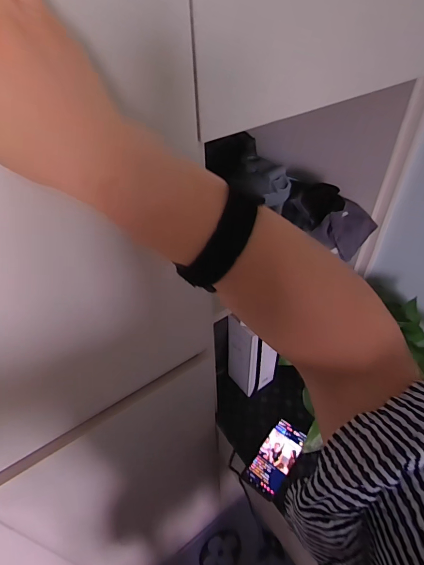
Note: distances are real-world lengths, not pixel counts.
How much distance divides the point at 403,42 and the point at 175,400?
76.7cm

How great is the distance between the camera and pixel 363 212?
758mm

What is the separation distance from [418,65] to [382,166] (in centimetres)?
18.8

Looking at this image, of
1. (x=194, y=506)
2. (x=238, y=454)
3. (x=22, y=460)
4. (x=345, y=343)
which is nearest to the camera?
(x=345, y=343)

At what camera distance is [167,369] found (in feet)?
2.000

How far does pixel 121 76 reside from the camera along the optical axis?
0.273m

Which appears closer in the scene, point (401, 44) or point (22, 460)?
point (22, 460)

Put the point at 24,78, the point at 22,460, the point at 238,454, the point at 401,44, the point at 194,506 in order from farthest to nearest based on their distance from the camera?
1. the point at 194,506
2. the point at 238,454
3. the point at 401,44
4. the point at 22,460
5. the point at 24,78

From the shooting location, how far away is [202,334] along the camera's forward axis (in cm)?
61.1

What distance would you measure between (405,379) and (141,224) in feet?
0.690

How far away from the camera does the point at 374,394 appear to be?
228mm

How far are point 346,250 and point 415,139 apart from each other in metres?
0.249

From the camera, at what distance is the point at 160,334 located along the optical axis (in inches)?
22.37

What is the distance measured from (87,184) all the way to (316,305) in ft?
0.533

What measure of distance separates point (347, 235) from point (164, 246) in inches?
25.22

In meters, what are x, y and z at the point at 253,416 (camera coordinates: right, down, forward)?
(0.102, 0.327, 0.827)

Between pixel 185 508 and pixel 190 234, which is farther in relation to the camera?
pixel 185 508

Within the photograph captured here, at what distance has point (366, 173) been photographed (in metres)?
0.720

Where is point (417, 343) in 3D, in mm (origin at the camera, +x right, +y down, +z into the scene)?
(443, 131, 729)

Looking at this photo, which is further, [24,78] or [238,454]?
[238,454]

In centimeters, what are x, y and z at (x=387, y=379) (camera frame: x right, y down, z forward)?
(12.1, 6.7, 23.4)

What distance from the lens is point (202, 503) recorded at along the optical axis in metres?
1.035

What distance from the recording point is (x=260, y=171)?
572mm
